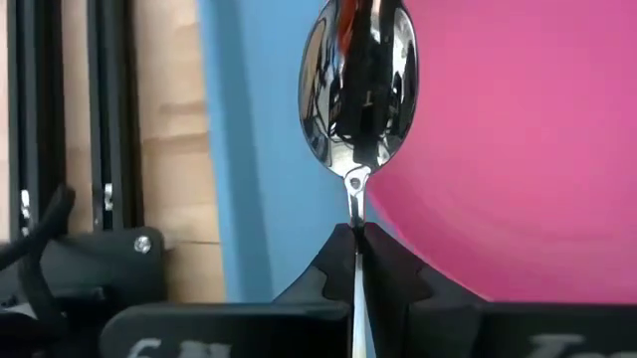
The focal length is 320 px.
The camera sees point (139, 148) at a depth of 20.4cm.
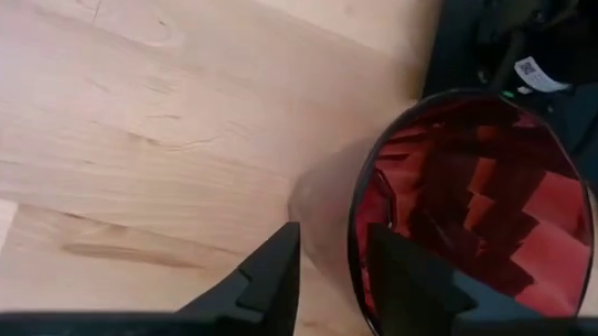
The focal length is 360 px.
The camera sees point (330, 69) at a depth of 22.0cm.
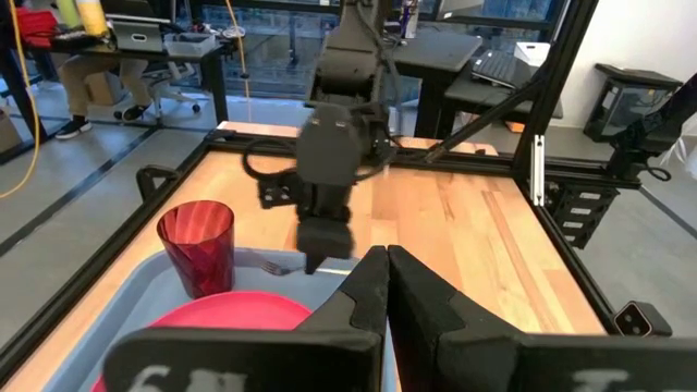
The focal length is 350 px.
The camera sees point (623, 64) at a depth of 289.7cm.
